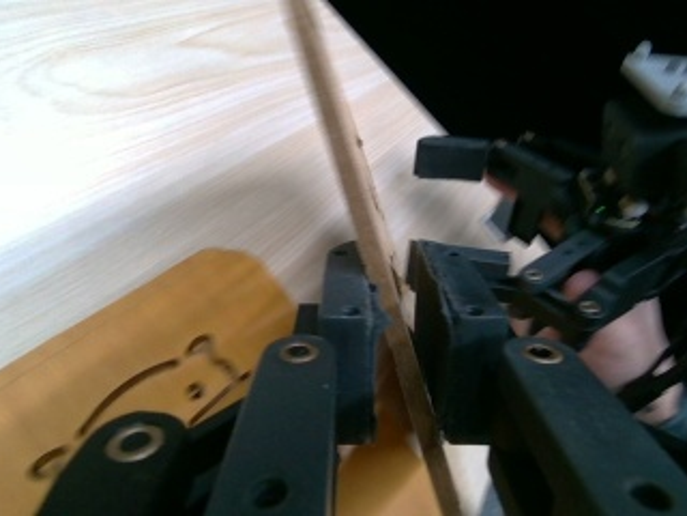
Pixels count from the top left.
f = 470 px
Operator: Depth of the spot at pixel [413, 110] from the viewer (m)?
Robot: about 0.342 m
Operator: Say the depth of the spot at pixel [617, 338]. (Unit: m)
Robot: about 0.218 m
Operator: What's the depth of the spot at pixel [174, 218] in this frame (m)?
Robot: about 0.193 m
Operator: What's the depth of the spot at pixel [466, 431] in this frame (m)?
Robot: about 0.081 m
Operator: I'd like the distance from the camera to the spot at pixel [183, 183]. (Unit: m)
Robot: about 0.203 m
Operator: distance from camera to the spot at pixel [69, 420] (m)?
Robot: about 0.136 m
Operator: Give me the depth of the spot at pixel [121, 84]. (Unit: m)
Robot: about 0.209 m
